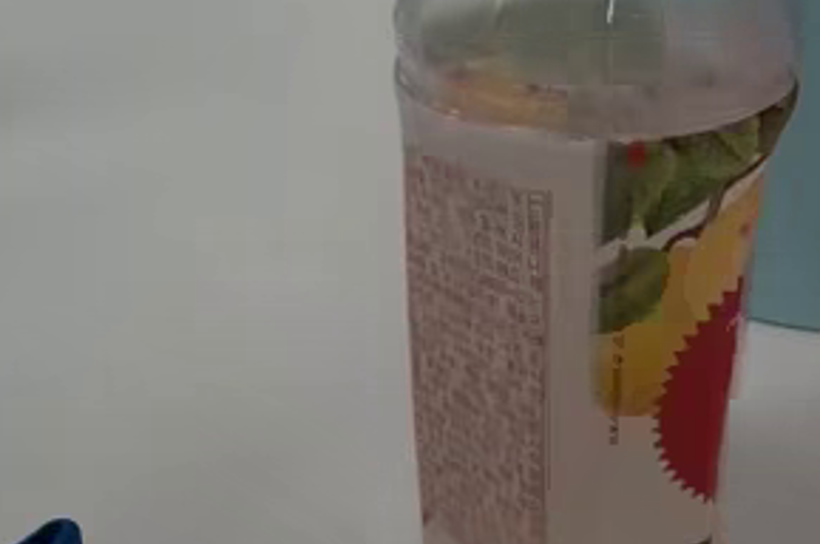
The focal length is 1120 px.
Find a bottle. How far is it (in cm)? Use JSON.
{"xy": [594, 77], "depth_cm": 16.0}
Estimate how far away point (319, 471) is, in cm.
30.4
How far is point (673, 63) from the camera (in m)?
0.162
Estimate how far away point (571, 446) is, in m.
0.190
